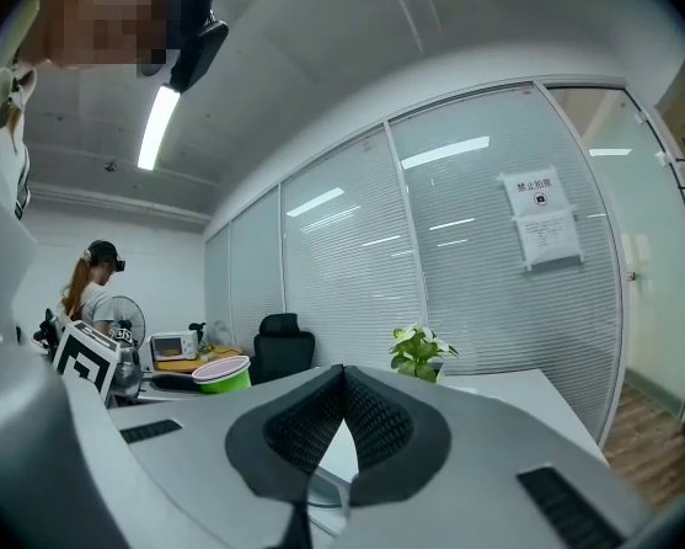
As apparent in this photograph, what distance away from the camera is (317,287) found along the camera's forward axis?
4.642 feet

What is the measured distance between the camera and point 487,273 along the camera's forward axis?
2.644ft

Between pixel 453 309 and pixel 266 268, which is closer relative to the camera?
pixel 453 309

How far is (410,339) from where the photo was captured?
282 mm

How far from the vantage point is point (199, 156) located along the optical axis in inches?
93.78

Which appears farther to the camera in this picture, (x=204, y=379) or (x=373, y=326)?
(x=373, y=326)

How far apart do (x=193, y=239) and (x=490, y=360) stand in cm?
435.1

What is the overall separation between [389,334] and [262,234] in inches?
63.43

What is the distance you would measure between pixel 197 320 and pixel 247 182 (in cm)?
254.3

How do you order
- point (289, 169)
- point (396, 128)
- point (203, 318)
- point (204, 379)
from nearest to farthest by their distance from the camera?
point (204, 379)
point (396, 128)
point (289, 169)
point (203, 318)

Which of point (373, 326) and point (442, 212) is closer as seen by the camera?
point (442, 212)

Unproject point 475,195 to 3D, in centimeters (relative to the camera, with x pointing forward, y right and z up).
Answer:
(83.9, 73.0, 43.1)

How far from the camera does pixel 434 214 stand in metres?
0.965

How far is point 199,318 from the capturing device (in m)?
2.829

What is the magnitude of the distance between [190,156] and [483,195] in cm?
403.4

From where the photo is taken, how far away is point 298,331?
4.499 ft

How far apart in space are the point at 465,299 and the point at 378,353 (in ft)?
2.007

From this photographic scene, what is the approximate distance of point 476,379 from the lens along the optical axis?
742 millimetres

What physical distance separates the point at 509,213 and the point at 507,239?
141mm

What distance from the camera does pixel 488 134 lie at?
76.7 cm

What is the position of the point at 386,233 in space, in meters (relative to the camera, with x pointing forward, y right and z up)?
(1.127, 0.278, 0.258)

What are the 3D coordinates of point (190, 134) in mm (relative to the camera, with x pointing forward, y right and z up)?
(1920, -2350, 2129)

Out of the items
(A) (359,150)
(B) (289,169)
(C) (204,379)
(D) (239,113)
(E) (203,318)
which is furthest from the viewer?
(E) (203,318)
